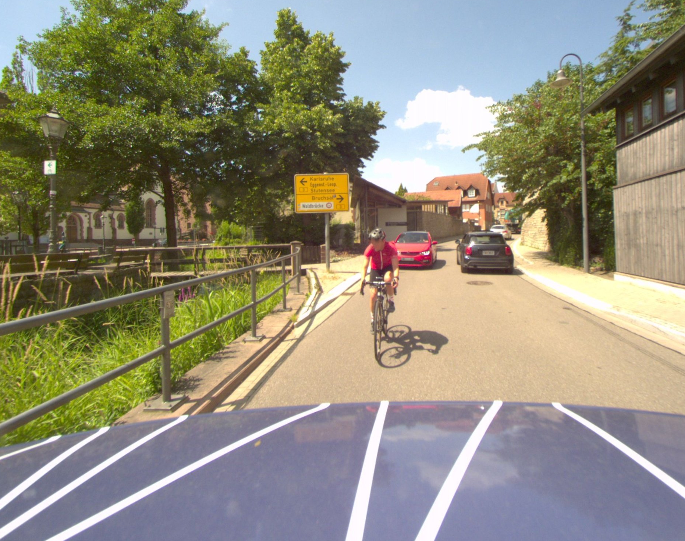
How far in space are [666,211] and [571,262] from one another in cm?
553

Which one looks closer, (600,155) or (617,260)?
(617,260)

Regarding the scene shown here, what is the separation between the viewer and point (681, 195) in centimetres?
542

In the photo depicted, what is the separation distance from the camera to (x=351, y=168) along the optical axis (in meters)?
21.9

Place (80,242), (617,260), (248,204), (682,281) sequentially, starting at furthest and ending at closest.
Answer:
(80,242), (248,204), (617,260), (682,281)

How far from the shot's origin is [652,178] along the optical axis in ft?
20.8

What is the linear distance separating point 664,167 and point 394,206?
69.2 ft

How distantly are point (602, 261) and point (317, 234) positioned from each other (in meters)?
15.1

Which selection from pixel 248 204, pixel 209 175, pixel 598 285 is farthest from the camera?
pixel 248 204

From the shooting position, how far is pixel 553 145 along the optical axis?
34.1 feet

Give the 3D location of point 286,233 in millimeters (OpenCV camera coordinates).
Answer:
(-3402, -2441, 21905)

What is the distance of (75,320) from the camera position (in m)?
7.73

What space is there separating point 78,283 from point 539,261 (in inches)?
626

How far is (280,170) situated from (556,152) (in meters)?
16.7

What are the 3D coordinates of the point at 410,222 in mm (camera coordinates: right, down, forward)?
(6391, -4397, 29794)

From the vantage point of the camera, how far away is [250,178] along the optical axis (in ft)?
67.8

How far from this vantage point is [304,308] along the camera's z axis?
720cm

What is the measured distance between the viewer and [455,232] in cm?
3904

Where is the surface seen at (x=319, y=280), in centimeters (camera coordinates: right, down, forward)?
(-59, 27, 1029)

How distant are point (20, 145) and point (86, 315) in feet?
33.8

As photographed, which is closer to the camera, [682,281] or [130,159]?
[682,281]

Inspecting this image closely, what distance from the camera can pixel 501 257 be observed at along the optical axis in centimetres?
977
